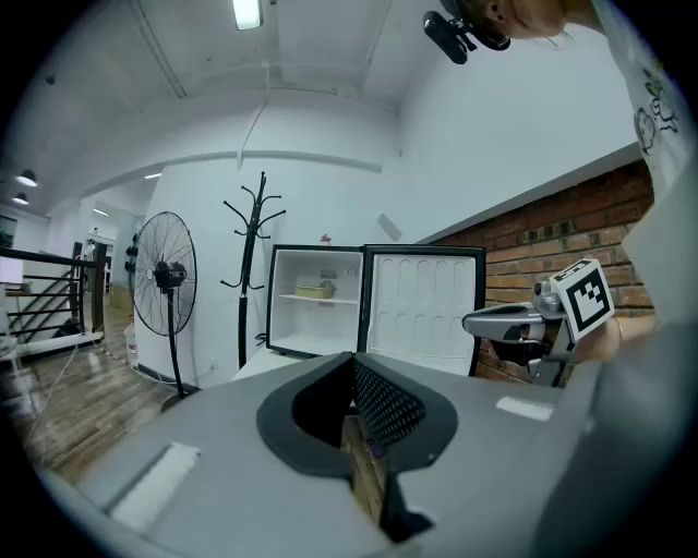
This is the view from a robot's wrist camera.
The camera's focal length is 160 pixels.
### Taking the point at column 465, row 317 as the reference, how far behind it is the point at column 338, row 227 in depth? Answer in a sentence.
The depth of the point at column 338, row 227 exceeds that of the point at column 465, row 317 by 1.010 m.

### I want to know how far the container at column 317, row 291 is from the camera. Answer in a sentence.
The picture puts the container at column 317, row 291 at a depth of 0.699 m.

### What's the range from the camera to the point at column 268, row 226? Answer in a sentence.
The camera sees the point at column 268, row 226 at a depth of 1.124 m.

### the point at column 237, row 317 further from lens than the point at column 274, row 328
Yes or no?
Yes.

